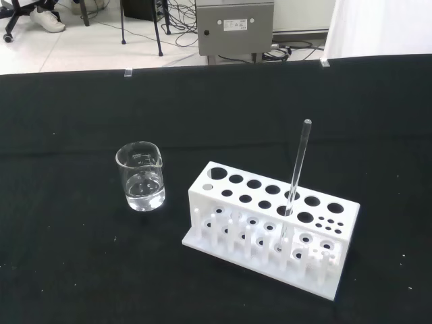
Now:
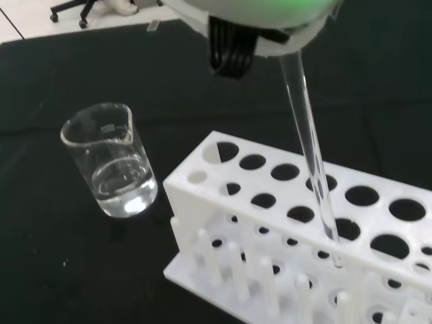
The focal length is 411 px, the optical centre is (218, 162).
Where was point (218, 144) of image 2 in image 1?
[213, 168]
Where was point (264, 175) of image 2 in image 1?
[243, 186]
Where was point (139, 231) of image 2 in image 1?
[159, 220]
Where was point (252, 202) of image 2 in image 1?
[239, 199]
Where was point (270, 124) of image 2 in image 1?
[230, 153]
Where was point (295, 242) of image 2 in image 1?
[255, 222]
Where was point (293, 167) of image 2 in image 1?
[258, 181]
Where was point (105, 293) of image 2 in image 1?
[147, 255]
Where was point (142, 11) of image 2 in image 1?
[69, 30]
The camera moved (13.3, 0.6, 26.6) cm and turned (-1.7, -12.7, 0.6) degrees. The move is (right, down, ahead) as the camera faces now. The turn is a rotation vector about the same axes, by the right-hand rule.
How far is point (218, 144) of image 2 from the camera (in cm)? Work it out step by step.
Match in image 1: (213, 168)
Lens distortion: small
Without the rotation = (213, 168) rotated by (1.7, 12.7, -0.6) degrees = (305, 155)
Parallax in x = 305 - 218 = 87 px
Pixels from centre = 305 - 218 = 87 px
Depth = (focal length · move right - pixels from centre · move ahead) / parallax = (411 · 13.3 - 87 · 26.6) / 87 = (5466.3 - 2314.2) / 87 = 3152.1 / 87 = 36.2 cm
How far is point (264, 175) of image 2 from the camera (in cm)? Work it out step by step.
Match in image 1: (243, 186)
Lens distortion: small
Without the rotation = (243, 186) rotated by (1.7, 12.7, -0.6) degrees = (337, 174)
Parallax in x = 337 - 264 = 73 px
Pixels from centre = 337 - 218 = 119 px
Depth = (focal length · move right - pixels from centre · move ahead) / parallax = (411 · 13.3 - 119 · 26.6) / 73 = (5466.3 - 3165.4) / 73 = 2300.9 / 73 = 31.5 cm
